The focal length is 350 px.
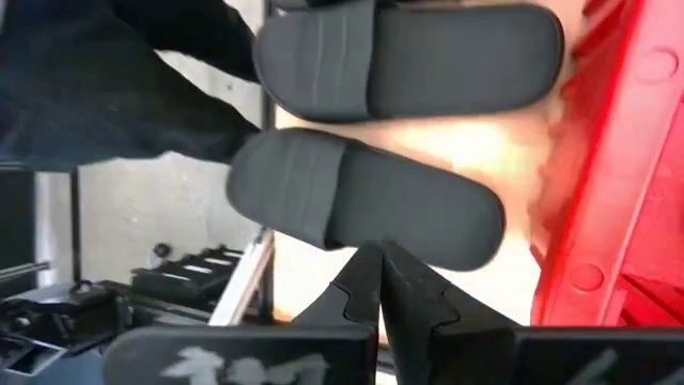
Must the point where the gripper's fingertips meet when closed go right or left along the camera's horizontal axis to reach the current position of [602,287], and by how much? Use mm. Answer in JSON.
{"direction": "right", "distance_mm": 101}

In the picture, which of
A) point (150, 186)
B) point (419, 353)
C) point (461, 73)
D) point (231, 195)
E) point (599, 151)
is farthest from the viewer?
point (150, 186)

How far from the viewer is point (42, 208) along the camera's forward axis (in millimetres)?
1775

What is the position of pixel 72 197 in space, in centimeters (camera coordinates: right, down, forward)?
(-136.8, 0.8, 173.7)

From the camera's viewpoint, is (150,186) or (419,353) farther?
(150,186)

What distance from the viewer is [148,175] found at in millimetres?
1547

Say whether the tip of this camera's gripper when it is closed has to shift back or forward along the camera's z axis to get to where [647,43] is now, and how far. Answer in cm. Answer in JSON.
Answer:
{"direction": "forward", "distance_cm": 2.6}

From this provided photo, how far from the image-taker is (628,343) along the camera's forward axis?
0.04m

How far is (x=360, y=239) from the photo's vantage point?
0.32m

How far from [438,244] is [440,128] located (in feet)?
0.34

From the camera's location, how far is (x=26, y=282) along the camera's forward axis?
5.774 feet

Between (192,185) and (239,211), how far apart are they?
4.001ft

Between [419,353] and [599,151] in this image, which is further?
[599,151]

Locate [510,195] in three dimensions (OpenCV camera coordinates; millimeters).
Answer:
(143, 0, 294)

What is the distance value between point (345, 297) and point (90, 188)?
2051 mm

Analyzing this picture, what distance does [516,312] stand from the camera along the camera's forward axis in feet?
0.99

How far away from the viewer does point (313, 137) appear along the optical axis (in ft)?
0.98

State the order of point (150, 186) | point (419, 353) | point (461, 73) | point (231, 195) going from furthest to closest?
point (150, 186)
point (231, 195)
point (461, 73)
point (419, 353)

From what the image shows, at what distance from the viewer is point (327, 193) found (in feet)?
0.92

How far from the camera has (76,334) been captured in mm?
421

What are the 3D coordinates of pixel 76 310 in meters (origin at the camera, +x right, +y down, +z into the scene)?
(-0.328, 0.142, 0.424)

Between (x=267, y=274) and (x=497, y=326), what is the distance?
1.192 ft

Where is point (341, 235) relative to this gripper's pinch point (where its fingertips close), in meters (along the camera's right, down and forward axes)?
(-0.012, 0.018, 0.211)

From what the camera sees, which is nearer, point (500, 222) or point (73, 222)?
point (500, 222)

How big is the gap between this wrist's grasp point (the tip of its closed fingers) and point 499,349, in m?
0.07

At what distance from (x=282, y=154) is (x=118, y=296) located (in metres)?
0.34

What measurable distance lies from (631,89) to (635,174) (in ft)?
0.11
